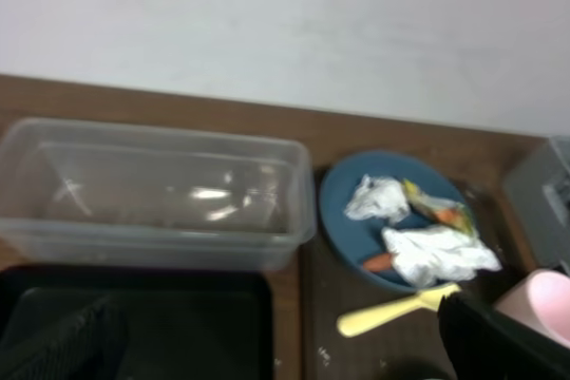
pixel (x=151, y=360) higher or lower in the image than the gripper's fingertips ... Lower
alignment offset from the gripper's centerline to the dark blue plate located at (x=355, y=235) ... 0.10 m right / 0.18 m down
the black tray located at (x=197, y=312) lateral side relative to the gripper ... Left
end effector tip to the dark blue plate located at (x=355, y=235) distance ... 0.37 m
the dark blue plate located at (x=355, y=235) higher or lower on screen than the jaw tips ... Higher
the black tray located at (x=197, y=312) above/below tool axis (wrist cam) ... 0.21 m down
